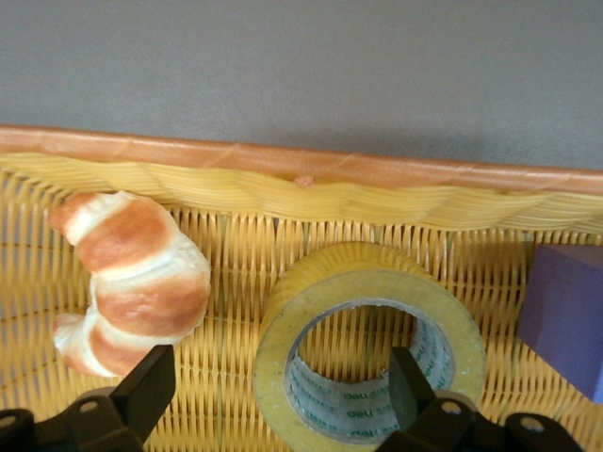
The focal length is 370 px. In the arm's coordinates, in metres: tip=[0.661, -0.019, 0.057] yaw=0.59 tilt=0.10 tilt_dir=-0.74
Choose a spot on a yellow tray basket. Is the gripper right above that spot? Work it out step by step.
Yellow tray basket: at (258, 206)
Where the gripper would land: (282, 358)
Gap right in the picture ~ -0.012 m
Gap up in the picture ~ 0.068 m
Picture right, in the arm's axes = (cos(yaw), sin(yaw)) = (cos(0.59), sin(0.59)) = (0.831, 0.556)
Picture up, in the arm's axes = (-sin(yaw), cos(yaw)) = (-0.556, 0.831)
Move = gap right * picture right + gap up * picture up = -0.012 * (0.831, 0.556) + 0.068 * (-0.556, 0.831) = (-0.048, 0.050) m
Goal = tip + move = (0.661, -0.019) + (-0.048, 0.050) = (0.613, 0.031) m
Distance to move = sqrt((-0.048)**2 + 0.050**2) = 0.069 m
Lined up (within 0.02 m)? 0.069 >= 0.02, so no
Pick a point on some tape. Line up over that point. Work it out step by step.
Tape: at (318, 413)
Where the gripper would land: (282, 358)
Gap right in the picture ~ 0.017 m
Gap up in the picture ~ -0.041 m
Picture right, in the arm's axes = (cos(yaw), sin(yaw)) = (cos(0.59), sin(0.59)) = (0.831, 0.556)
Picture up, in the arm's axes = (-sin(yaw), cos(yaw)) = (-0.556, 0.831)
Move = gap right * picture right + gap up * picture up = 0.017 * (0.831, 0.556) + (-0.041) * (-0.556, 0.831) = (0.037, -0.025) m
Goal = tip + move = (0.661, -0.019) + (0.037, -0.025) = (0.698, -0.044) m
Distance to move = sqrt(0.037**2 + (-0.025)**2) = 0.045 m
Lined up to begin with (within 0.02 m)? 0.045 >= 0.02, so no
